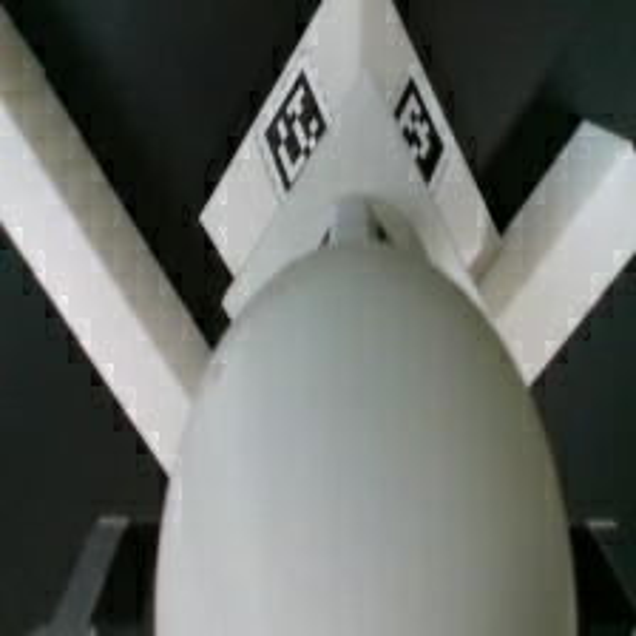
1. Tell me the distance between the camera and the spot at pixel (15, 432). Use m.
Depth: 0.204 meters.
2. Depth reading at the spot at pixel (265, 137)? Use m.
About 0.167 meters from the camera.
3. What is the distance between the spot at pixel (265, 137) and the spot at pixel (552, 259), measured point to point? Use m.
Around 0.104 meters, point to point.
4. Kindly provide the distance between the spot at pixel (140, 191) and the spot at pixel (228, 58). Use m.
They're about 0.048 meters apart.
